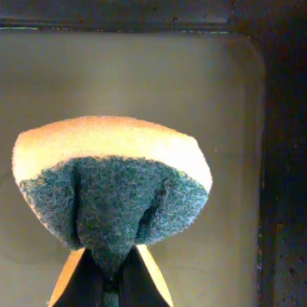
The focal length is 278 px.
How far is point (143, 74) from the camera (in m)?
0.145
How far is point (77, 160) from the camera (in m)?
0.066
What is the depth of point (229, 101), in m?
0.145
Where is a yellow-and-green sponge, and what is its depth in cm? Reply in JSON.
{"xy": [113, 184], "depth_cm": 6.8}
